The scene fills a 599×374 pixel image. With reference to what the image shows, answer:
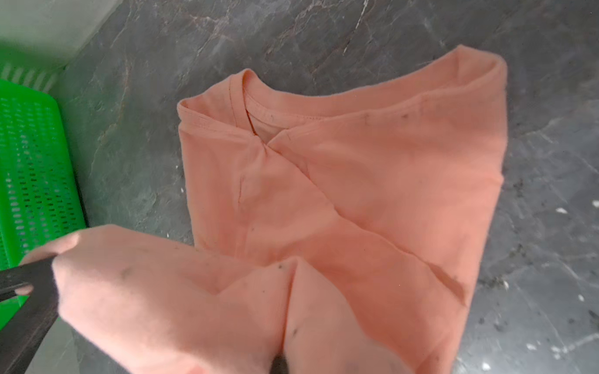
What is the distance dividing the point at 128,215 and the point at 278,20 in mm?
291

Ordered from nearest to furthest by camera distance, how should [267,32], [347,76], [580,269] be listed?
[580,269]
[347,76]
[267,32]

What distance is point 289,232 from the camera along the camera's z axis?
219mm

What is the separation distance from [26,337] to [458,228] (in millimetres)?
233

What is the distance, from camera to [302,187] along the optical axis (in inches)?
8.44

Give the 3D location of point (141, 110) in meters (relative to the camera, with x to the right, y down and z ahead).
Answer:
(-0.180, -0.081, 0.339)

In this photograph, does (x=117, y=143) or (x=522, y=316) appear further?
(x=117, y=143)

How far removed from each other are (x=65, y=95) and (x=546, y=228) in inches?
22.76

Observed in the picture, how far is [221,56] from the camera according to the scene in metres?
0.266

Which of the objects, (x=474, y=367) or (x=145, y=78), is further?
(x=145, y=78)

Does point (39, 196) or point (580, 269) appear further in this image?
point (39, 196)

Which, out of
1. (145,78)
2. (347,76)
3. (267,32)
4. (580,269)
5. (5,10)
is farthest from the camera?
(5,10)

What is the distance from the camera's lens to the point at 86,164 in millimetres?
423

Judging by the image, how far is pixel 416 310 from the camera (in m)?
0.170

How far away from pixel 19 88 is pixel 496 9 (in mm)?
556

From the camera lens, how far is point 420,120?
6.80 inches

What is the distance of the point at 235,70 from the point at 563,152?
0.759 ft

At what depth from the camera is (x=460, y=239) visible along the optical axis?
0.164 m

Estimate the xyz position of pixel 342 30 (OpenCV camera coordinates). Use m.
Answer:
(0.029, -0.099, 0.204)

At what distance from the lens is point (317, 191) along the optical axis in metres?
0.209

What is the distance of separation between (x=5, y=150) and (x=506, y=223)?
1.746ft

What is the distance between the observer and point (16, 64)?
1.449 feet

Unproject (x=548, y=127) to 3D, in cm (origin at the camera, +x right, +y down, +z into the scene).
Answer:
(12.5, -2.8, 14.8)
